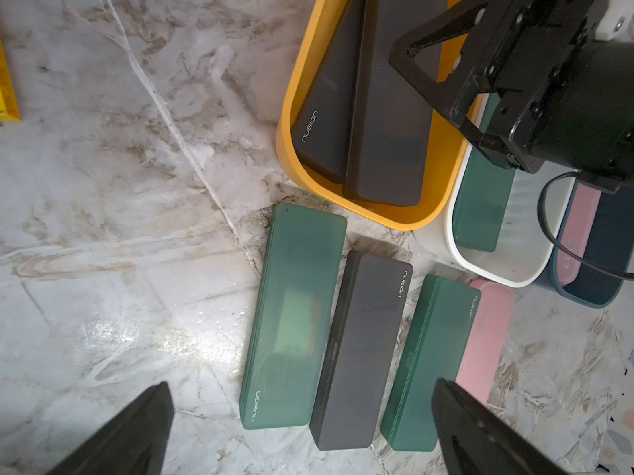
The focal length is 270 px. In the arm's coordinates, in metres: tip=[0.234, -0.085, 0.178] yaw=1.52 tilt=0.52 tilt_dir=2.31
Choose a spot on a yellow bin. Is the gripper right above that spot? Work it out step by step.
Yellow bin: pixel (308, 178)
Going straight down, the gripper lands at: (235, 282)
Offset right in the picture ≈ 0.045 m
Offset up in the picture ≈ 0.083 m
Picture right, in the arm's axes = (cos(yaw), sin(yaw)) = (cos(1.52), sin(1.52)) = (0.051, 0.999)
Picture up, in the arm's axes = (-sin(yaw), cos(yaw)) = (-0.999, 0.051)
Move = offset right × picture right + offset up × picture up = 0.045 × (0.051, 0.999) + 0.083 × (-0.999, 0.051) = (-0.081, 0.049) m
New position = tip + move = (0.234, -0.085) + (-0.081, 0.049) = (0.153, -0.036) m
Distance to move = √((-0.081)² + 0.049²) = 0.095 m
Lined up (within 0.02 m)? 0.095 ≥ 0.02, so no
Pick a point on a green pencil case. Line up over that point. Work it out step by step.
Green pencil case: pixel (305, 241)
Going straight down, the gripper lands at: (235, 282)
Offset right in the picture ≈ 0.060 m
Offset up in the picture ≈ 0.036 m
Picture right, in the arm's axes = (cos(yaw), sin(yaw)) = (cos(1.52), sin(1.52)) = (0.051, 0.999)
Picture up, in the arm's axes = (-sin(yaw), cos(yaw)) = (-0.999, 0.051)
Move = offset right × picture right + offset up × picture up = 0.060 × (0.051, 0.999) + 0.036 × (-0.999, 0.051) = (-0.033, 0.062) m
New position = tip + move = (0.234, -0.085) + (-0.033, 0.062) = (0.201, -0.023) m
Distance to move = √((-0.033)² + 0.062²) = 0.070 m
Lined up already (within 0.02 m)? 0.070 ≥ 0.02, so no
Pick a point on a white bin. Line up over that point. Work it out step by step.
White bin: pixel (517, 261)
Going straight down, the gripper lands at: (235, 282)
Offset right in the picture ≈ 0.314 m
Offset up in the picture ≈ 0.006 m
Picture right, in the arm's axes = (cos(yaw), sin(yaw)) = (cos(1.52), sin(1.52)) = (0.051, 0.999)
Picture up, in the arm's axes = (-sin(yaw), cos(yaw)) = (-0.999, 0.051)
Move = offset right × picture right + offset up × picture up = 0.314 × (0.051, 0.999) + 0.006 × (-0.999, 0.051) = (0.010, 0.314) m
New position = tip + move = (0.234, -0.085) + (0.010, 0.314) = (0.244, 0.229) m
Distance to move = √(0.010² + 0.314²) = 0.314 m
Lined up already (within 0.02 m)? 0.314 ≥ 0.02, so no
